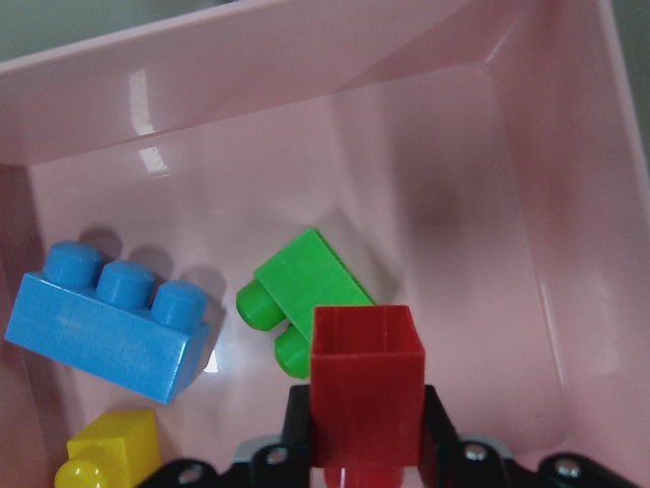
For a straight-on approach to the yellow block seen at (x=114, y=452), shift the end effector 0.119 m left and 0.056 m down.
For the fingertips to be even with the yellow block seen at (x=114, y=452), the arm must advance 0.071 m.
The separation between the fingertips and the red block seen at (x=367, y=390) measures 0.033 m.
